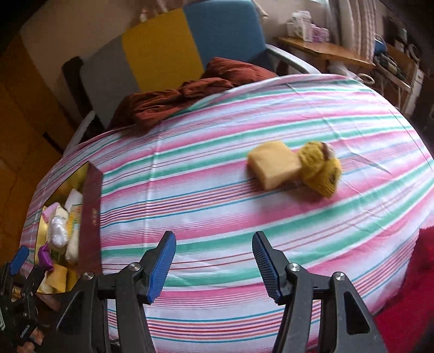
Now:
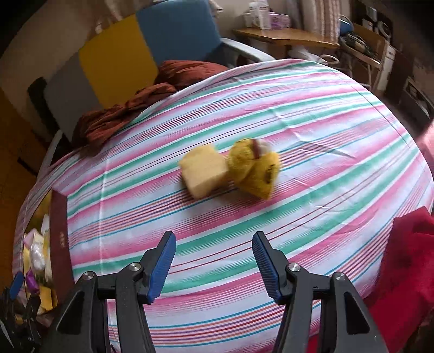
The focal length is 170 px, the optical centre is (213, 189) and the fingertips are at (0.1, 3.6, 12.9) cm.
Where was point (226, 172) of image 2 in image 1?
[300, 168]
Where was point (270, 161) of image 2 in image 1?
[335, 164]
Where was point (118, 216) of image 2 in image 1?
[172, 199]
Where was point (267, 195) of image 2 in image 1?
[330, 194]
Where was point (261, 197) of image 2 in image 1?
[326, 195]
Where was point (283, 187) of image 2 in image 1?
[340, 190]
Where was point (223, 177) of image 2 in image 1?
[296, 172]
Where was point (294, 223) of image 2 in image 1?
[348, 223]
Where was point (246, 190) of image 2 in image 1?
[312, 188]
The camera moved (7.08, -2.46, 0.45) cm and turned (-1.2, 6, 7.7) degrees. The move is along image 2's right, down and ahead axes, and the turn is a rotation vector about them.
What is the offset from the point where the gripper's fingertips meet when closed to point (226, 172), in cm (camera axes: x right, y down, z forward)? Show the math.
Match in image 1: (300, 168)
Lens distortion: too large to triangulate
Depth by eye ≈ 20.2 cm
Right of the camera = (x − centre x) × depth ÷ focal length = (226 − 213) × 20.2 ÷ 170 = 1.5 cm
Down from the camera = (y − centre y) × depth ÷ focal length = (172 − 189) × 20.2 ÷ 170 = -2.0 cm
Offset = (right, down, depth) − fingertips = (1.5, -2.0, 20.2) − (0.1, 3.6, 12.9) = (1.4, -5.6, 7.3) cm
Between the fingers? no
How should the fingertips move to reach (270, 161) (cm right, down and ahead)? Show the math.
Match in image 1: (335, 164)
Lens distortion: too large to triangulate
Depth by eye ≈ 18.7 cm
Right of the camera ≈ 6.6 cm
Down from the camera ≈ -3.3 cm
Offset = (right, down, depth) − fingertips = (6.6, -3.3, 18.7) − (0.1, 3.6, 12.9) = (6.5, -6.9, 5.8) cm
Between the fingers? no
